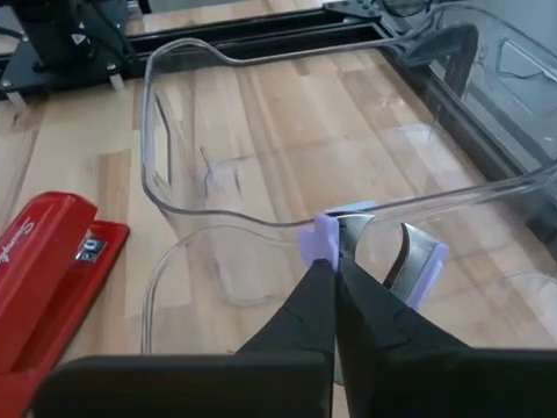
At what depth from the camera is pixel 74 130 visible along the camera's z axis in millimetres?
387

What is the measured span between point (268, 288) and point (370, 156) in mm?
155

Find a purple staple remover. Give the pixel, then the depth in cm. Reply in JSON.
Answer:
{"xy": [413, 260], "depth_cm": 12.2}

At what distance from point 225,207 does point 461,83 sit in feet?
0.869

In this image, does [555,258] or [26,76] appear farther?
[26,76]

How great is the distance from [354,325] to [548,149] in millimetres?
240

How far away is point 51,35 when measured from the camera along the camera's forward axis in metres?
0.401

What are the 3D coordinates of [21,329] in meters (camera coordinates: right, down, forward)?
(-0.137, 0.064, 0.207)

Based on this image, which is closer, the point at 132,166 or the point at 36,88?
the point at 132,166

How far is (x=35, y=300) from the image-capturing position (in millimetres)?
215

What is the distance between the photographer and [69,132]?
0.387 m

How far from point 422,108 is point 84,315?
34.3 cm

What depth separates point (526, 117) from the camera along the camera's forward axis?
0.882 ft

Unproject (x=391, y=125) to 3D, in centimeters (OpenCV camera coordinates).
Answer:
(10.9, -8.0, 35.7)

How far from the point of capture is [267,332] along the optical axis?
0.064 metres

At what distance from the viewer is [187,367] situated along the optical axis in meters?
0.035

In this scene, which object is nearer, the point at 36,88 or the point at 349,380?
the point at 349,380

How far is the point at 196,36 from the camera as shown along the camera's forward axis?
18.81 inches
